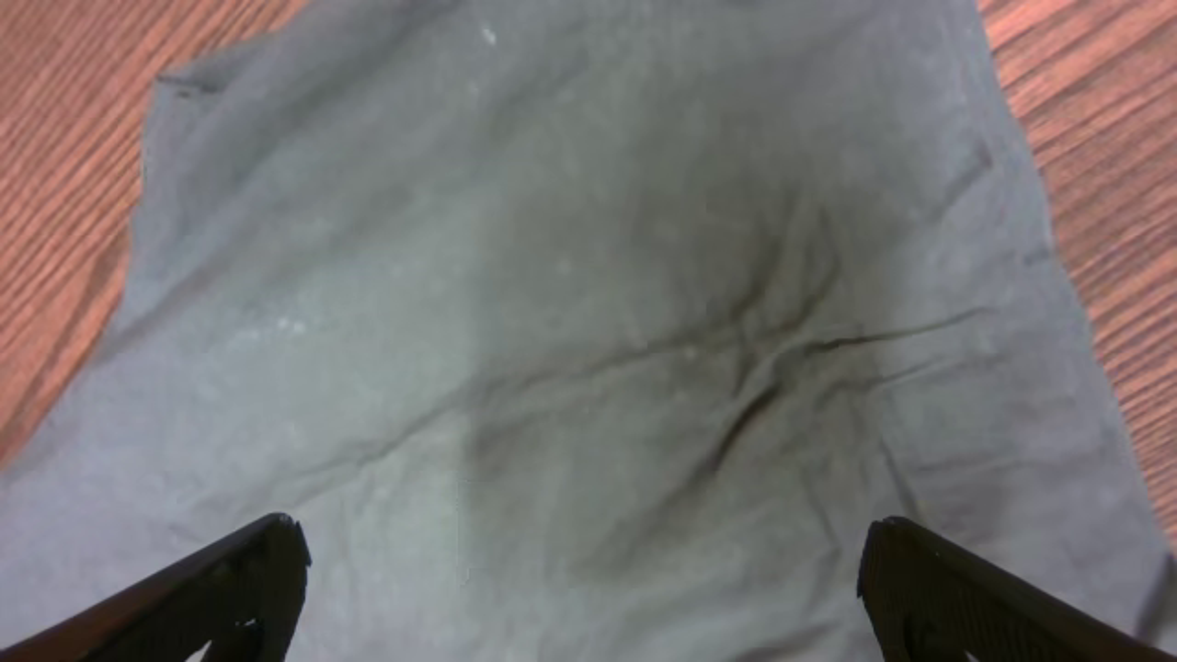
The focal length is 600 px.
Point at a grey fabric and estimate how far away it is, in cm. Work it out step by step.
Position in the image: (602, 313)
Opposite edges: (107, 331), (1087, 331)
Apparent size = 1087 − 107 = 980 px
Actual size ≈ 31.4 cm
Distance from the camera = focal length × actual size ÷ apparent size = 600 × 31.4 ÷ 980 = 19.2 cm
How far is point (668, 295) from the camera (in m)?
0.177
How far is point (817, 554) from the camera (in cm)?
18.4
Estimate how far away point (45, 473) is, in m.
0.233
